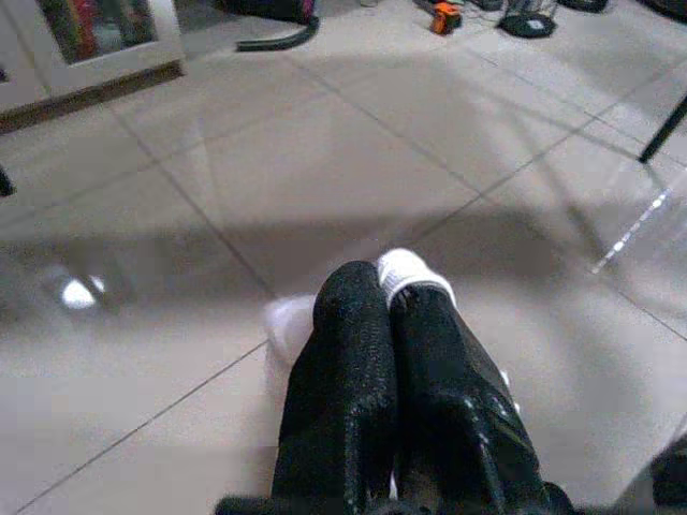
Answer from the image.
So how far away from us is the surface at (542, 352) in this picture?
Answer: Approximately 830 mm
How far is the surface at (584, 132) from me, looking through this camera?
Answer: Approximately 1293 mm
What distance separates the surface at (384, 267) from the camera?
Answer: Approximately 85 mm
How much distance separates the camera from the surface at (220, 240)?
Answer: Approximately 949 mm
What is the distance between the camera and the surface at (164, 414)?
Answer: Approximately 736 mm
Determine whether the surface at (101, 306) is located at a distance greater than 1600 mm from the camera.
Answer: No
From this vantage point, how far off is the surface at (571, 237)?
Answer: Approximately 1015 mm
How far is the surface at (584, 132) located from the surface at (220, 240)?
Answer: Approximately 1103 mm
